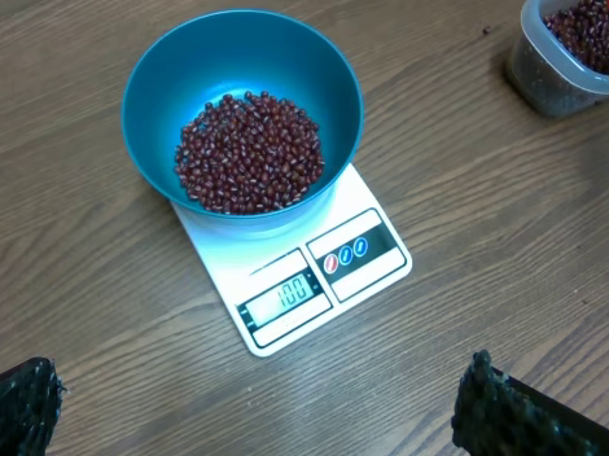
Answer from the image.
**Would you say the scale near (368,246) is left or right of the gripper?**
Right, as far as I can tell.

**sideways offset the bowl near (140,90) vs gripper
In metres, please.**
Looks like 0.091 metres left.

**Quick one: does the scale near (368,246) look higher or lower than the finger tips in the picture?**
In the picture, the scale near (368,246) appears higher than the finger tips.

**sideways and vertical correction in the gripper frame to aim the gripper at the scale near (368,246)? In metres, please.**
It's 0.085 metres right and 0.090 metres down in the gripper's frame.

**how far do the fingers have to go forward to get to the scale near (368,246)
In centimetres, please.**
Approximately 23.7 centimetres.

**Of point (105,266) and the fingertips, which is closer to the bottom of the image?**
The fingertips are nearer the bottom of the image than point (105,266).

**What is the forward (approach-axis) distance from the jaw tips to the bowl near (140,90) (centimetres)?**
24.9 centimetres.

